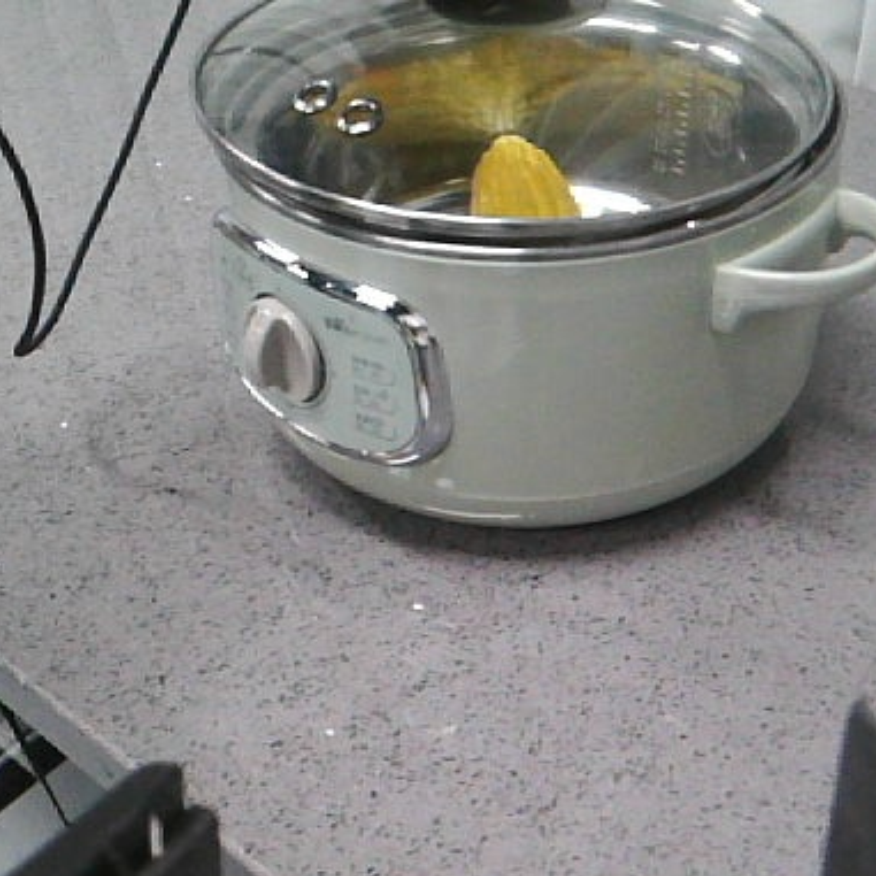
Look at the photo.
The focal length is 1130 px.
lateral gap to the round knob at [279, 346] ... Left by 8.0 cm.
left or right the pot handle at [748, 288] ... Right.
the corn at [518, 182] distance (gripper tips) ... 39.9 cm.
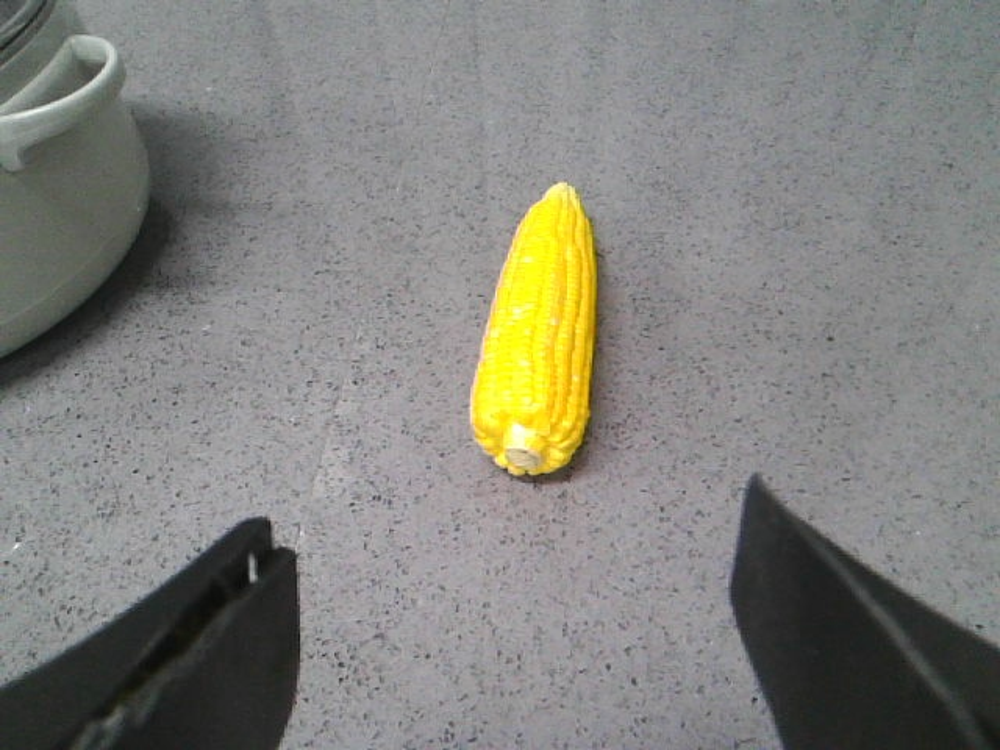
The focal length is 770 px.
lateral gap to the pot handle at [36, 117] ... Left by 18.9 cm.
the corn at [528, 410] distance (gripper tips) ... 18.9 cm.
